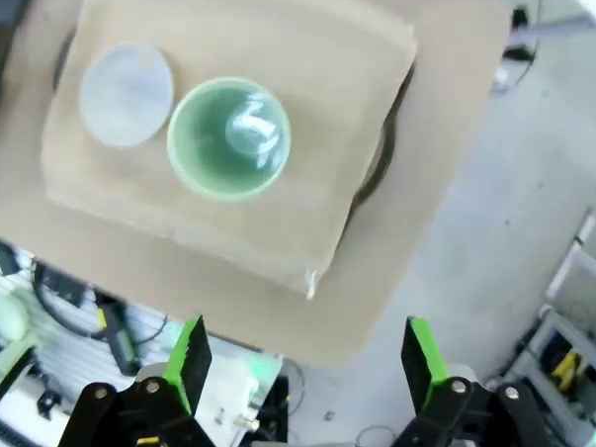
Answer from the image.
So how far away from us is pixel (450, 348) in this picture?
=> Looks like 139.4 centimetres.
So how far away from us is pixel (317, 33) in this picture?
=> Looks like 36.0 centimetres.
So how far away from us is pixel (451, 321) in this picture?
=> Looks like 135.6 centimetres.
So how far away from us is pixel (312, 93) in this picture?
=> Looks like 38.4 centimetres.
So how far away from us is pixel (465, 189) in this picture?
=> Looks like 120.0 centimetres.
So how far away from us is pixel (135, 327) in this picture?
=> Looks like 65.9 centimetres.
